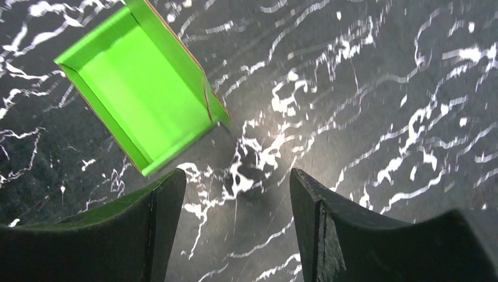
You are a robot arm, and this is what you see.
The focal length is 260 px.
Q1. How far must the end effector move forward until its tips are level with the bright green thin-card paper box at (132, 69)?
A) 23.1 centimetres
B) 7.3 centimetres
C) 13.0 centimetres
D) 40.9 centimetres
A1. C)

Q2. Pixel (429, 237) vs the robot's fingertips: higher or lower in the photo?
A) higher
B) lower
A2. B)

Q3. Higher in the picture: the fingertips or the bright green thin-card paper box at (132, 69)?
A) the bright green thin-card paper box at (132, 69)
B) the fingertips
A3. A)

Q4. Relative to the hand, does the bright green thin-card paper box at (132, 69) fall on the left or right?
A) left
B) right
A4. A)

